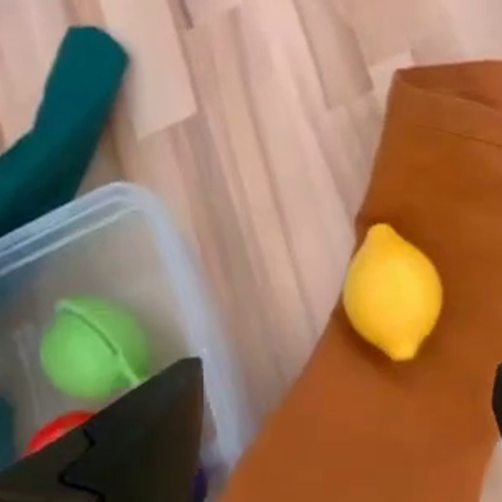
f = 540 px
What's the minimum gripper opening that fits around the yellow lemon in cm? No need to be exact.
5
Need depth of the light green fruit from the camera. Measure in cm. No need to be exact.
27
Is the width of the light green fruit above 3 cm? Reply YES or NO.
YES
